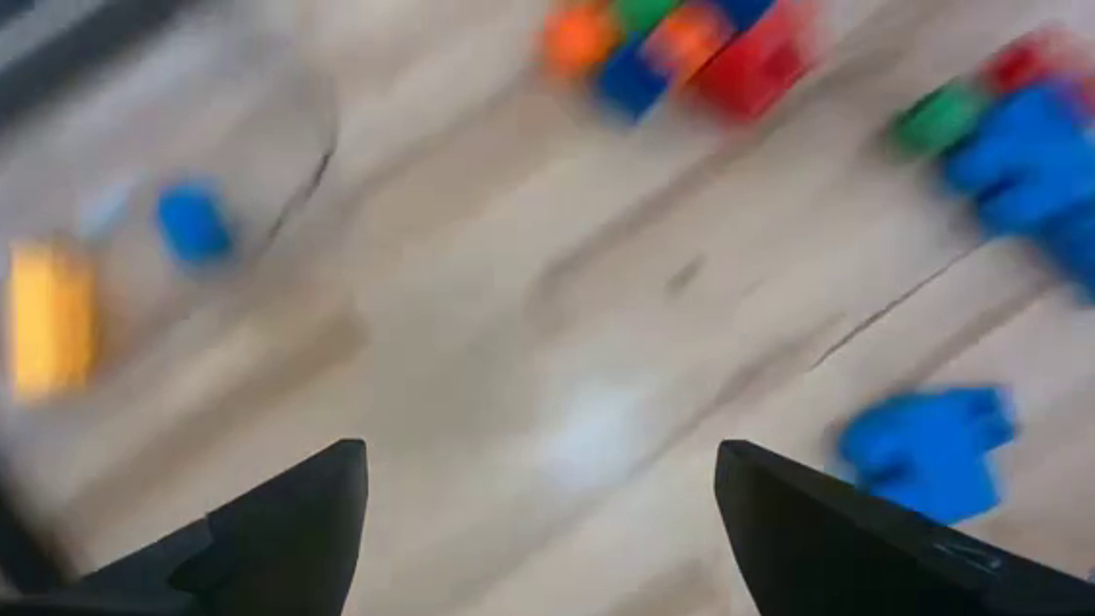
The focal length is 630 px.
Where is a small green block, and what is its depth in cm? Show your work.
Location: (933, 126)
Edges: (926, 97), (959, 141)
Size in pixels = √((959 - 926)² + (141 - 97)²) = 55 px
Actual size ≈ 2.9 cm
Depth = focal length · actual size / size in pixels = 630 · 2.9 / 55 = 33.2 cm
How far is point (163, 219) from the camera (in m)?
0.302
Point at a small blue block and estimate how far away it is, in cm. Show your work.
Location: (630, 84)
Edges: (611, 59), (655, 103)
Size in pixels = √((655 - 611)² + (103 - 59)²) = 62 px
Actual size ≈ 3.3 cm
Depth = focal length · actual size / size in pixels = 630 · 3.3 / 62 = 33.5 cm
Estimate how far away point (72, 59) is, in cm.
33.4
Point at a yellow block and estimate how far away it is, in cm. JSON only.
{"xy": [53, 316], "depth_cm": 30.6}
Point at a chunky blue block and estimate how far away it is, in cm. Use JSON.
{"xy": [919, 438], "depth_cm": 32.1}
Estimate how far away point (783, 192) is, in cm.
35.4
